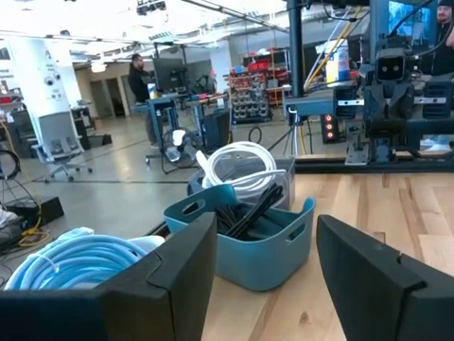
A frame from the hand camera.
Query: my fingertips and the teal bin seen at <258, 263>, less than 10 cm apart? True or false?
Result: false
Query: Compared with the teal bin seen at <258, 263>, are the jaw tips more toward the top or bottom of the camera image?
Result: top
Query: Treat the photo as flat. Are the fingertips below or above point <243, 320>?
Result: above
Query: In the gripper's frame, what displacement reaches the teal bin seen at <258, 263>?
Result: 1.0 cm right, then 14.6 cm down, then 17.8 cm forward
